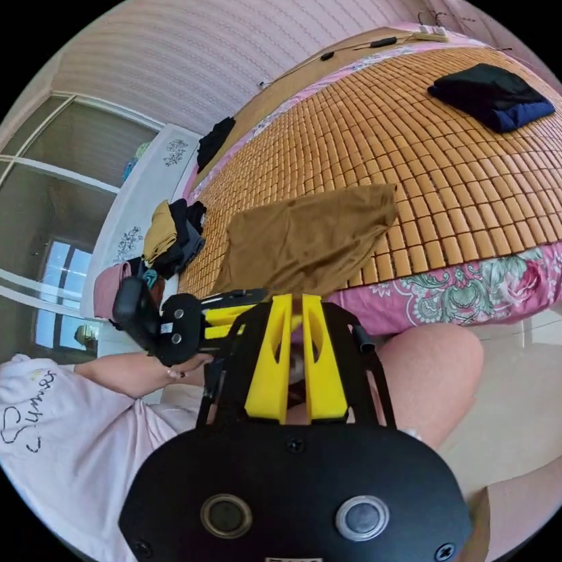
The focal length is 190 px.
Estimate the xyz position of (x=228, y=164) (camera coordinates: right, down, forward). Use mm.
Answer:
(-306, -670, 969)

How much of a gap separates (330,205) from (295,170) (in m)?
0.23

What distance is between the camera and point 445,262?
210 mm

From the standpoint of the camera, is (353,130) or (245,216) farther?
(245,216)

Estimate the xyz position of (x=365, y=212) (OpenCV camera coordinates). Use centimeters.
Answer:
(15.3, -12.8, 31.9)

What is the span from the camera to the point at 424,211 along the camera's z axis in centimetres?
24.4

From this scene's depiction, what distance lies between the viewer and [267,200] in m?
0.57

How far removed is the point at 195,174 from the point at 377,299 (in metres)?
1.90

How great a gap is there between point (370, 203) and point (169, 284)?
0.98 m

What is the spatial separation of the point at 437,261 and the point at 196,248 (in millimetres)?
886

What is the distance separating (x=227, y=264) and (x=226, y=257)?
29 millimetres

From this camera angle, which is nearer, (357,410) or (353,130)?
(357,410)

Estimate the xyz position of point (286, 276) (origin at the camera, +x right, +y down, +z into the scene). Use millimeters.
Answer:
(11, -10, 402)

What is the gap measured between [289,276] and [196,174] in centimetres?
170.3

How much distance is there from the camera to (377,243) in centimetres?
29.2

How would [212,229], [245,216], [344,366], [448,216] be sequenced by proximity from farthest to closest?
1. [212,229]
2. [245,216]
3. [448,216]
4. [344,366]

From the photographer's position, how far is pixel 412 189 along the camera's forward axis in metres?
0.26

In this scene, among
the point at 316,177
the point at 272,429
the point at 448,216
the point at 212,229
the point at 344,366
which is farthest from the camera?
the point at 212,229

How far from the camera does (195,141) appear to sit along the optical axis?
165.7 centimetres

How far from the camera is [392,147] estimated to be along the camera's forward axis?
0.30 m

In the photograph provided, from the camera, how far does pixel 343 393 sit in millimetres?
58

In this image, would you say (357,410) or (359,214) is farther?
(359,214)

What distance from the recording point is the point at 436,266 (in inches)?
8.57
